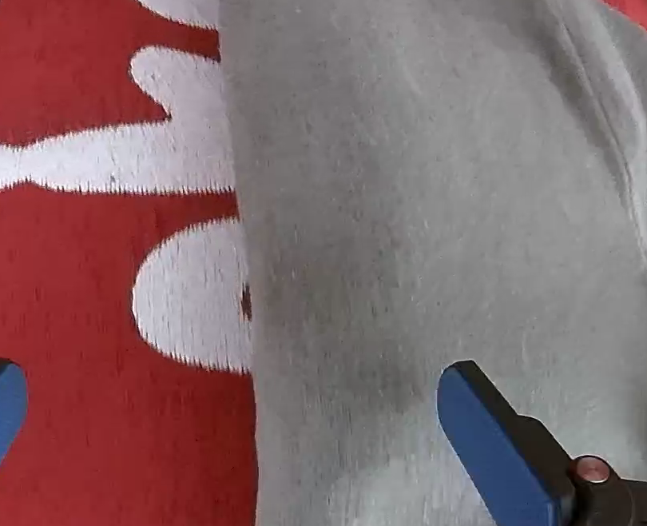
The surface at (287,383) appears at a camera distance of 135 mm.
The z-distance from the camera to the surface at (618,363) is 171 mm.
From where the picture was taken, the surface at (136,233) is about 170 mm away.
